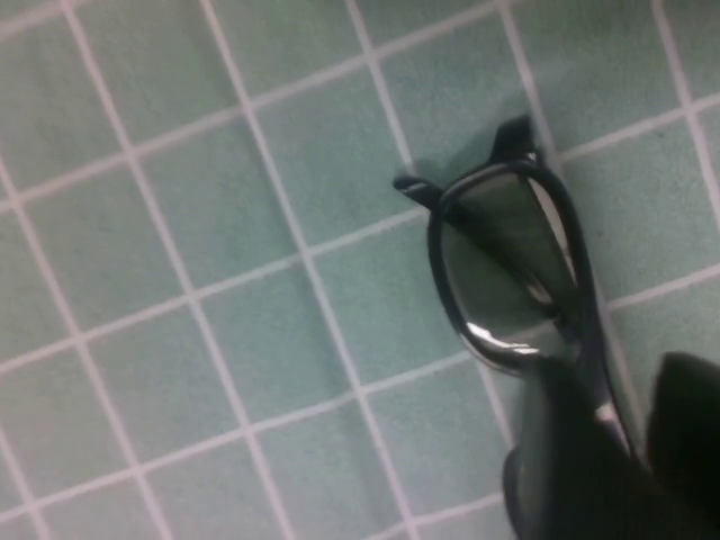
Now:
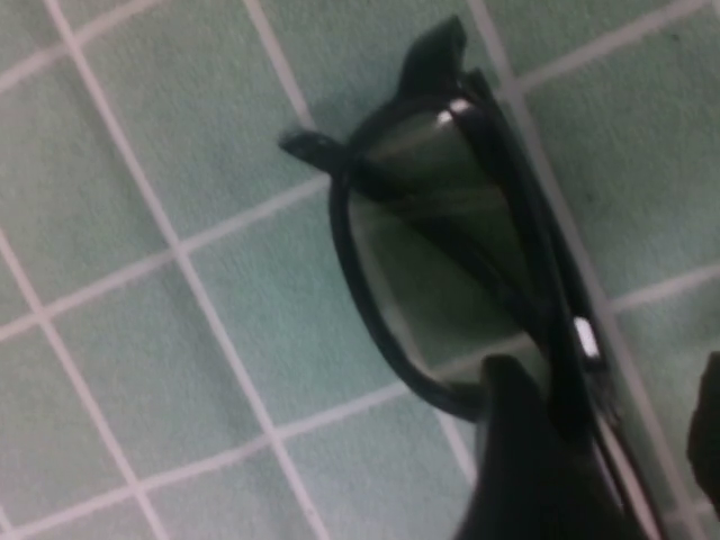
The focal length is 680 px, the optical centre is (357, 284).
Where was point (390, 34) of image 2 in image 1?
[476, 116]
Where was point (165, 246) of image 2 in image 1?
[296, 251]
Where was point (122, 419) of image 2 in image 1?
[247, 376]
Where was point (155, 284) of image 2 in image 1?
[286, 277]
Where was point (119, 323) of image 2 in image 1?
[254, 305]
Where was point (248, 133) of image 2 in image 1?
[368, 174]
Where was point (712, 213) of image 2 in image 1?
[676, 250]
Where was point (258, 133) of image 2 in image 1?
[375, 175]
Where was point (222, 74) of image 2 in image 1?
[354, 133]
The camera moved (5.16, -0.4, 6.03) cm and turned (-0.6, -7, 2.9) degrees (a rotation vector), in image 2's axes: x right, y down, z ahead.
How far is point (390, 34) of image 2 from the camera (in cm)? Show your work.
In image 1: (476, 116)
Lens distortion: small
Without the rotation = (476, 116) rotated by (0.6, 7, -2.9) degrees = (555, 95)
Shift in x = 555 − 390 = 165 px
Pixels from centre = 555 − 357 = 198 px
Depth = (focal length × move right − pixels from centre × move ahead) ÷ shift = (680 × 5.16 − 198 × 6.03) ÷ 165 = (3508.8 − 1193.94) ÷ 165 = 2314.86 ÷ 165 = 14.0 cm
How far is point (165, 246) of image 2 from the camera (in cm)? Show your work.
In image 1: (296, 251)
Lens distortion: small
Without the rotation = (296, 251) rotated by (0.6, 7, -2.9) degrees = (377, 245)
Shift in x = 377 − 165 = 212 px
Pixels from centre = 377 − 357 = 20 px
Depth = (focal length × move right − pixels from centre × move ahead) ÷ shift = (680 × 5.16 − 20 × 6.03) ÷ 212 = (3508.8 − 120.6) ÷ 212 = 3388.2 ÷ 212 = 16.0 cm
